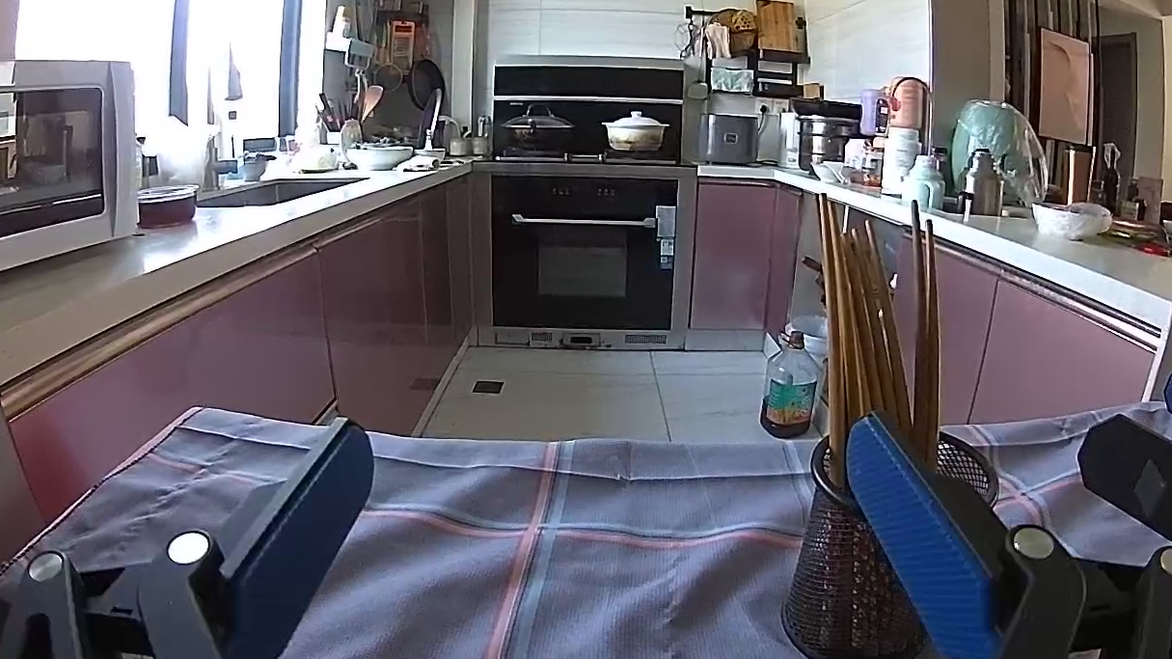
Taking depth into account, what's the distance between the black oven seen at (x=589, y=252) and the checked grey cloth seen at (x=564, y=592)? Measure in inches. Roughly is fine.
about 85 inches
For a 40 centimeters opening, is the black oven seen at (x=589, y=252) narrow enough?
nope
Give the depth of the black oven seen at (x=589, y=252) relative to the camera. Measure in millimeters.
about 2411 millimeters
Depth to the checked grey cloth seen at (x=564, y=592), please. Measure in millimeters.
about 268 millimeters
